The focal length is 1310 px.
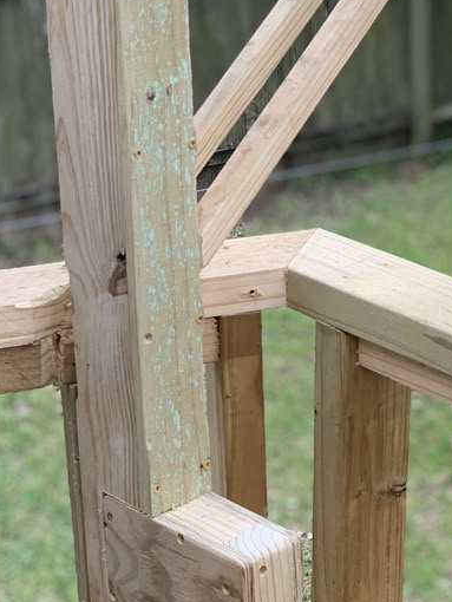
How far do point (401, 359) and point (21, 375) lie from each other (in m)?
0.36

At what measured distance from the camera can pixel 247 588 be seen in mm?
1095

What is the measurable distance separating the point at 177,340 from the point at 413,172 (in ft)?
18.8

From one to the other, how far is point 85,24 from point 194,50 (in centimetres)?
522

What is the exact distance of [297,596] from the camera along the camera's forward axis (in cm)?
114

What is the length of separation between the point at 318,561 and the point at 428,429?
3056mm

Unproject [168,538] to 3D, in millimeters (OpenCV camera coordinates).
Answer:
(-50, 206, 1149)

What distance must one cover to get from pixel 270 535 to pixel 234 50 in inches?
211

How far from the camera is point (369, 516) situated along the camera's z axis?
131 centimetres

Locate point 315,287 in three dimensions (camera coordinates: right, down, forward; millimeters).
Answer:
(87, -13, 1264)

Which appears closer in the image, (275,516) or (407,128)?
(275,516)

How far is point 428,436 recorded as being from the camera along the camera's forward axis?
169 inches

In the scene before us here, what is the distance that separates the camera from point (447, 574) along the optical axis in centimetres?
367

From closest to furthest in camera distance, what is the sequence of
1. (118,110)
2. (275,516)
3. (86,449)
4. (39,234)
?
(118,110), (86,449), (275,516), (39,234)

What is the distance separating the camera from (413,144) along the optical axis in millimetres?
7014

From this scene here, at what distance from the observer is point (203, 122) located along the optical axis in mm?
1122

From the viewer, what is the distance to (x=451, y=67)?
704 centimetres

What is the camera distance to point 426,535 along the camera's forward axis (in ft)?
12.6

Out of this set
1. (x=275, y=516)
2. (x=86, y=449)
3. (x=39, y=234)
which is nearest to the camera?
(x=86, y=449)

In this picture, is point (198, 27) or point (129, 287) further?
point (198, 27)

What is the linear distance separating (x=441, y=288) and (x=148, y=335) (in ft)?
0.94

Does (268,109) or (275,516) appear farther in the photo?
(275,516)

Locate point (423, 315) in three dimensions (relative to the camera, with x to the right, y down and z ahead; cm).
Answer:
(18, 1, 117)
